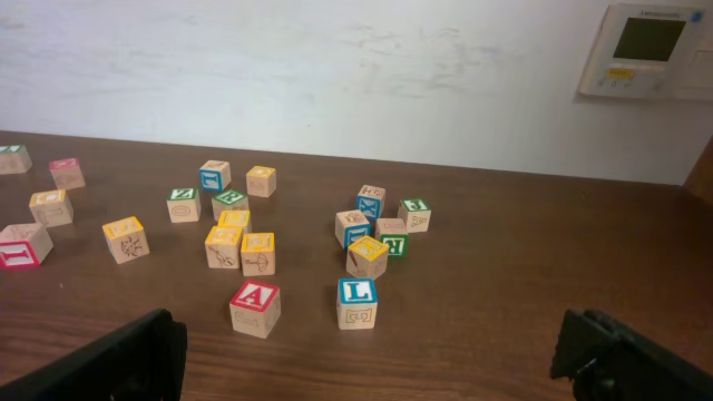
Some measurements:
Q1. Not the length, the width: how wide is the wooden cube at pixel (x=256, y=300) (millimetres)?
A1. About 41 millimetres across.

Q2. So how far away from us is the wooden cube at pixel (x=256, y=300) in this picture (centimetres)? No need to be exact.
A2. Somewhere near 29 centimetres.

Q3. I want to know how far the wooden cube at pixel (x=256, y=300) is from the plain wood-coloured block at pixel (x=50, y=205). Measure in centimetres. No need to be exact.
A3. Around 29 centimetres.

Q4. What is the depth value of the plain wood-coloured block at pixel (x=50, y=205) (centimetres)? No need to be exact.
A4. Depth: 39 centimetres.

